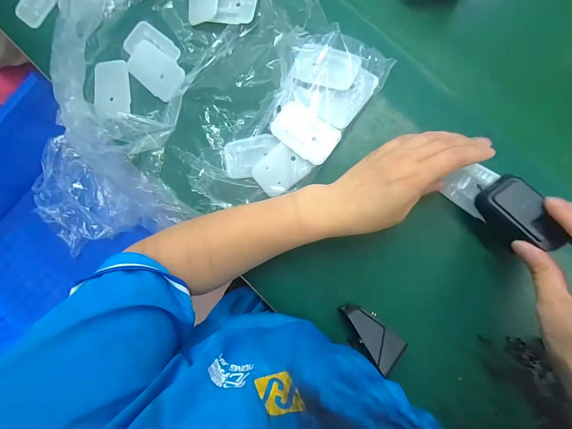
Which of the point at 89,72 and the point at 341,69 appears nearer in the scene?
the point at 341,69

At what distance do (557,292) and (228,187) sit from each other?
0.298m

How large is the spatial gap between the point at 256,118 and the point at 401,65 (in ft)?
0.522

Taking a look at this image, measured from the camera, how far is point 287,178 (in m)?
0.309

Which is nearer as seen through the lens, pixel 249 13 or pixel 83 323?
pixel 83 323

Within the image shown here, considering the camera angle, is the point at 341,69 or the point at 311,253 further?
the point at 311,253

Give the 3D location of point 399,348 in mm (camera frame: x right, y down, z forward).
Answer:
(109, 128, 270)

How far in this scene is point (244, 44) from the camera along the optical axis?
319 mm

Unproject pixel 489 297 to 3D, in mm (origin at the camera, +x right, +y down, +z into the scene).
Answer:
(207, 84, 287)

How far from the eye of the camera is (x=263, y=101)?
311 mm

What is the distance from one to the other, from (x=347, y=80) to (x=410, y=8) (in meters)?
0.121

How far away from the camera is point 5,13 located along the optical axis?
0.360 metres

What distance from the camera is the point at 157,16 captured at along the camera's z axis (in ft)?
1.130

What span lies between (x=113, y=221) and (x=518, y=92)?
0.969m

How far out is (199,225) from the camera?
263 millimetres

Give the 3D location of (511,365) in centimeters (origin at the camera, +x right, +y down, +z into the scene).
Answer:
(22.3, 15.0, 28.0)

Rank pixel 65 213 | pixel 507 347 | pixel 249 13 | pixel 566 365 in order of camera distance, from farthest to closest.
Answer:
1. pixel 65 213
2. pixel 249 13
3. pixel 507 347
4. pixel 566 365

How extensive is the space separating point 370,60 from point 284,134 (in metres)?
0.114

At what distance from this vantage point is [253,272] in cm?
32.1

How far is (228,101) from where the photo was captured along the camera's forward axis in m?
0.327

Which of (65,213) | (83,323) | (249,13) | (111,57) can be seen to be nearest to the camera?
(83,323)

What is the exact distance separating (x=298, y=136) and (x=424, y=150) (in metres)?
0.127

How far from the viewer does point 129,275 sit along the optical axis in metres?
0.224
